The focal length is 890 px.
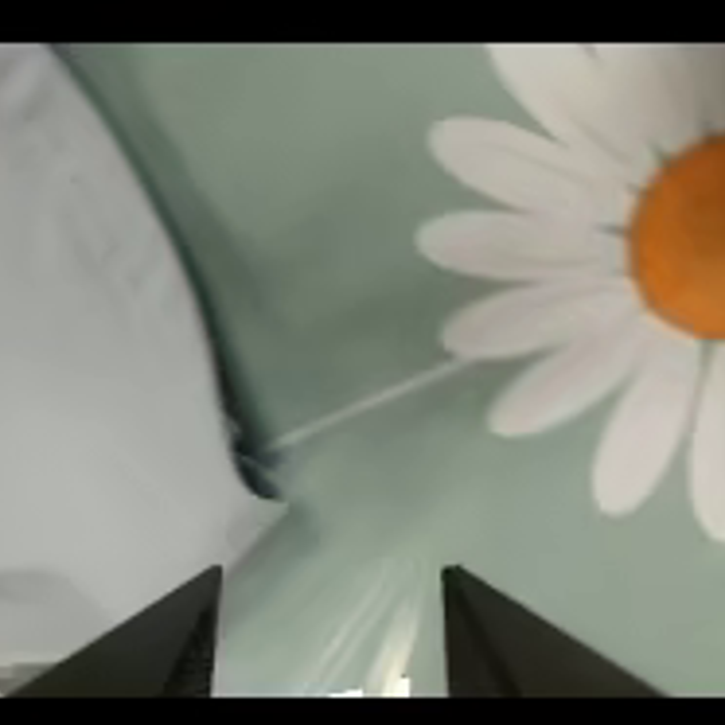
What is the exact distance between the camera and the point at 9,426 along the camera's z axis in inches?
10.31

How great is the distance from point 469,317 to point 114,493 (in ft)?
0.408

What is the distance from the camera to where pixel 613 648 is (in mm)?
213

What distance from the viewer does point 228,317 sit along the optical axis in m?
0.220

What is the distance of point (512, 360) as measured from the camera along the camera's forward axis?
195 millimetres

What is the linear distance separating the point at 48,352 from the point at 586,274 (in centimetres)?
15.0

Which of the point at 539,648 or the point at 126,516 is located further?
the point at 126,516

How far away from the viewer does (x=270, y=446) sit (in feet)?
0.759

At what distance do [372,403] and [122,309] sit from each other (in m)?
0.071

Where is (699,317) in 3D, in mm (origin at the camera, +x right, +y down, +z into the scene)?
(63, -8, 171)

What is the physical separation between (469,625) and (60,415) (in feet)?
0.465

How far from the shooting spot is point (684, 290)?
0.170 m

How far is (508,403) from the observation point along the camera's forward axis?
19.9cm

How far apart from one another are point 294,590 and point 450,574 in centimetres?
7.1

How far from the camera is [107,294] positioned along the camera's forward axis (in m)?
0.232

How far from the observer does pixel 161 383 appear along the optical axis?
0.236m

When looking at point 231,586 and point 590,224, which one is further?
point 231,586

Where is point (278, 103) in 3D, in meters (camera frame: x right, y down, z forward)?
(-0.018, -0.055, 0.192)

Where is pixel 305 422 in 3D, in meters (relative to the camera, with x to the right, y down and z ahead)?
(-0.014, 0.015, 0.224)

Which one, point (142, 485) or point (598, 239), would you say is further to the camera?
point (142, 485)

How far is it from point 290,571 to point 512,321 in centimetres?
10.1
